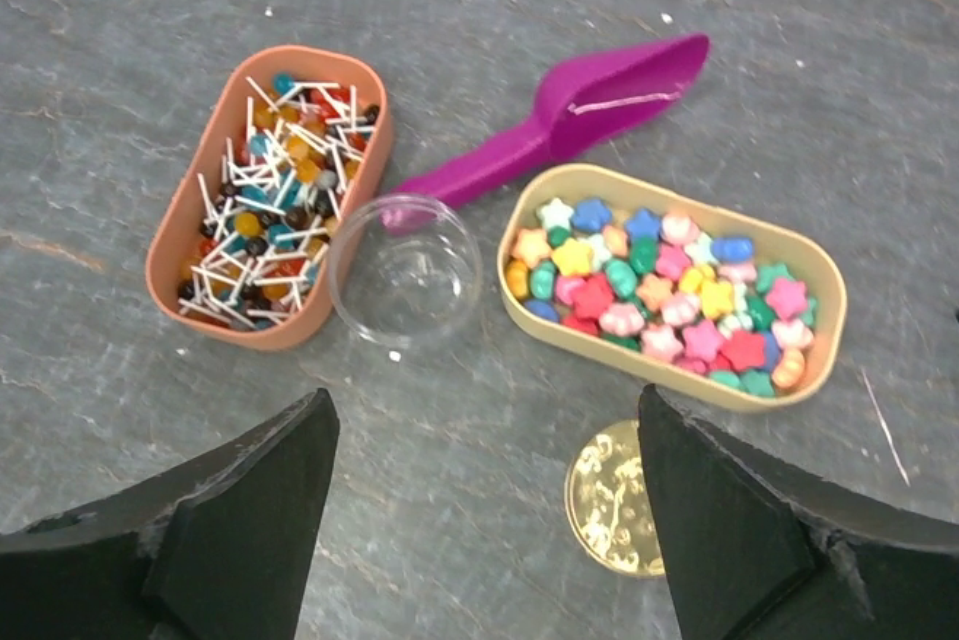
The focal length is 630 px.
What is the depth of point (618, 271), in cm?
36.7
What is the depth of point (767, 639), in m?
0.081
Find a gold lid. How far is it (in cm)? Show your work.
Location: (605, 484)
Edges: (596, 435), (621, 573)
Size in pixels = sqrt((621 - 596)**2 + (573 - 435)**2) = 140 px
Physical size ~ 7.4 cm
Depth = focal length * physical size / size in pixels = 630 * 7.4 / 140 = 33.3 cm
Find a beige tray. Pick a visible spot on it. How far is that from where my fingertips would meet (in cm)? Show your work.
Where the fingertips would meet: pixel (485, 404), depth ~ 15.0 cm
Beige tray: pixel (574, 181), depth ~ 37.8 cm
Forward = object depth - fingertip depth = 37.8 - 15.0 = 22.8 cm
Right of the fingertips ~ 5.1 cm
Down from the fingertips ~ -10.8 cm
Total distance = sqrt(forward**2 + right**2 + down**2) = sqrt(22.8**2 + 5.1**2 + (-10.8)**2) = 25.7 cm
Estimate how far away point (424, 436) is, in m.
0.367
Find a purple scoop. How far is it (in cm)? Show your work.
Location: (609, 89)
Edges: (403, 191), (707, 40)
Size in pixels = sqrt((707 - 403)**2 + (191 - 40)**2) = 339 px
Physical size ~ 20.8 cm
Depth = focal length * physical size / size in pixels = 630 * 20.8 / 339 = 38.7 cm
